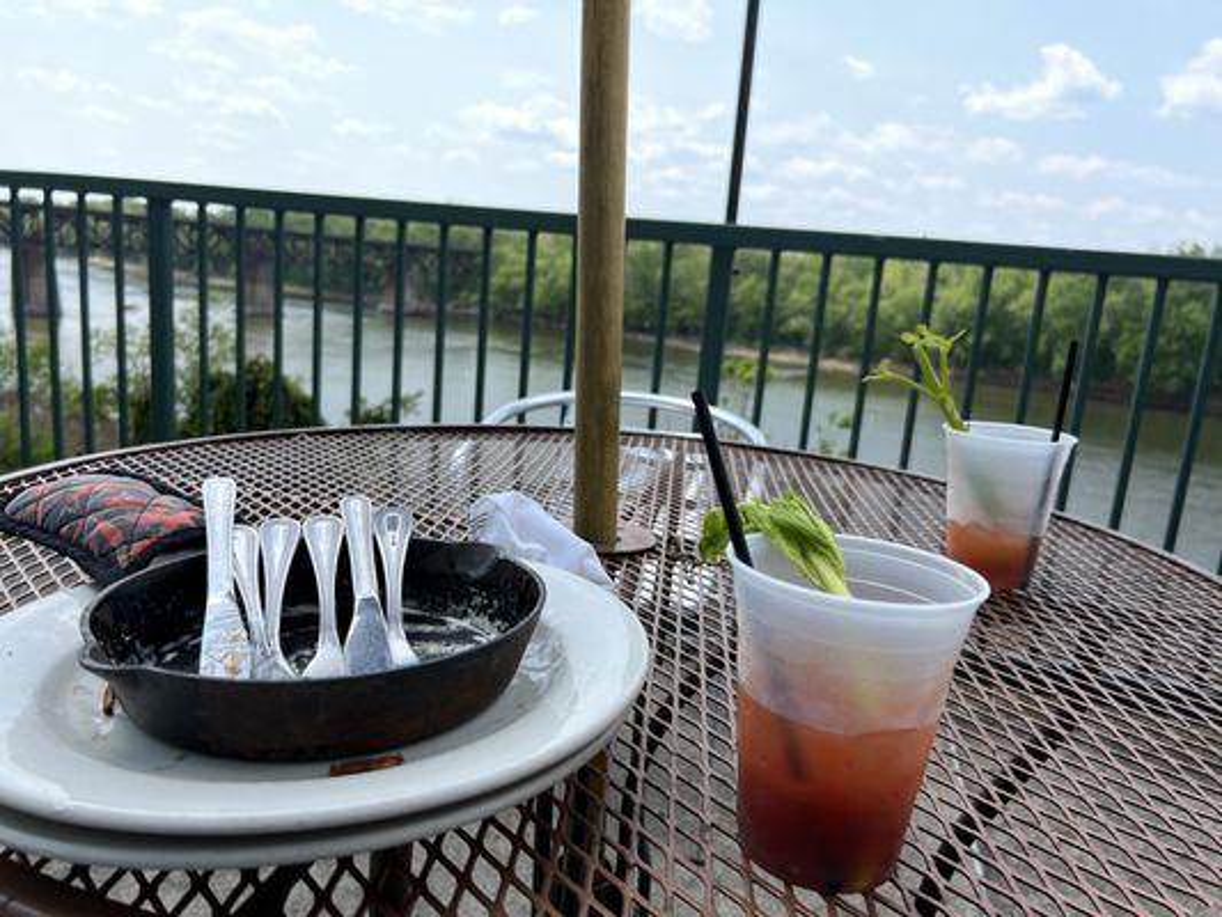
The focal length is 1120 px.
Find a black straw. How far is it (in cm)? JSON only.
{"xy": [721, 477], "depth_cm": 41.3}
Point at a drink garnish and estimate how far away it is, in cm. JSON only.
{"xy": [785, 537], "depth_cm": 41.5}
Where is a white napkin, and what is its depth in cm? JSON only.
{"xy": [533, 535], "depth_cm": 62.4}
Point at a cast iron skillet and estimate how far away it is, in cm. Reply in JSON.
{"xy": [310, 709], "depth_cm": 35.9}
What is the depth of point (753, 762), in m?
0.41
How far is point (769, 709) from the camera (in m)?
0.40
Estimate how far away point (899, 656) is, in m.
0.38
